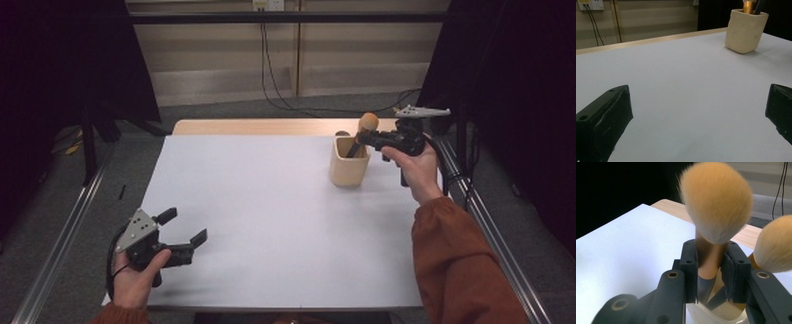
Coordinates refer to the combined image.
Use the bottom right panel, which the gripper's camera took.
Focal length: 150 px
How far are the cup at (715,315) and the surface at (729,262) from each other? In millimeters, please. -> Around 51 millimeters.
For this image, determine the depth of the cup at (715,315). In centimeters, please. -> The cup at (715,315) sits about 11.1 centimeters away.
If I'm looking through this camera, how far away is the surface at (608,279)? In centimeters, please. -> Roughly 34.7 centimeters from the viewpoint.
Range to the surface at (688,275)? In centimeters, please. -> Somewhere near 7.8 centimeters.
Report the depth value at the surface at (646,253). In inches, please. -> 15.1 inches, roughly.
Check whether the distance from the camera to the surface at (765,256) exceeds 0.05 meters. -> Yes
